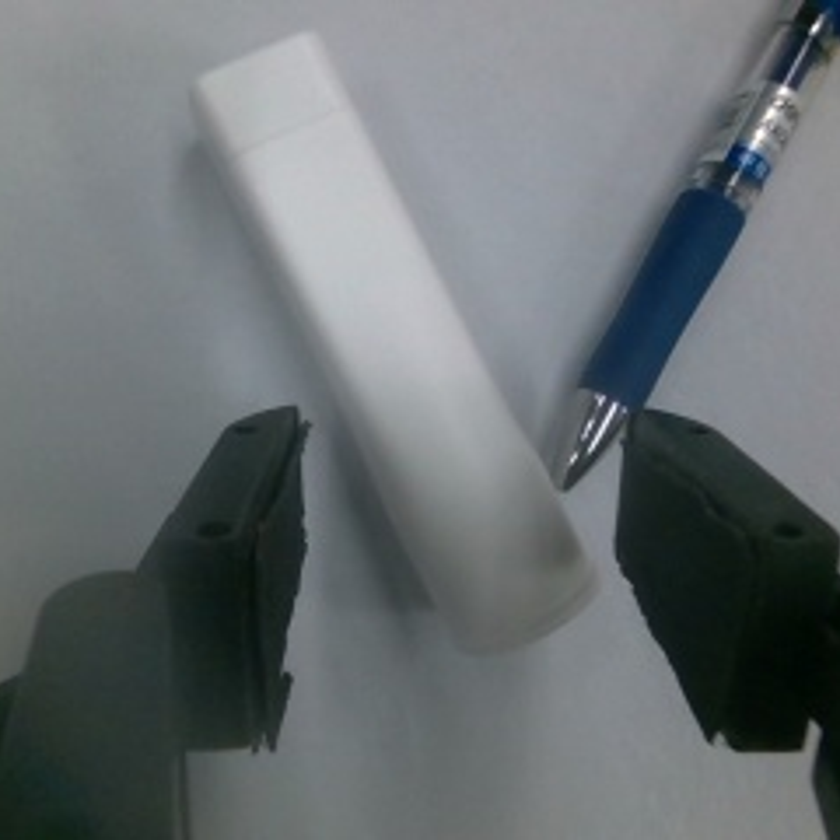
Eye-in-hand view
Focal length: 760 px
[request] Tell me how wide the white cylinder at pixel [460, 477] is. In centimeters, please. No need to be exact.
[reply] 2 cm
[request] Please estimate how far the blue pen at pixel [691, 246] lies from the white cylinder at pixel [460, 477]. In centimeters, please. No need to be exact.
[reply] 5 cm
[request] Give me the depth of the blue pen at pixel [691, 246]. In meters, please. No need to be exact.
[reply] 0.13 m
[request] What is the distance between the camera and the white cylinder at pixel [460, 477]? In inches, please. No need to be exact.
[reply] 5 in
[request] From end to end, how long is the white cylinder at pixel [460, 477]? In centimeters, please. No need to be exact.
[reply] 10 cm
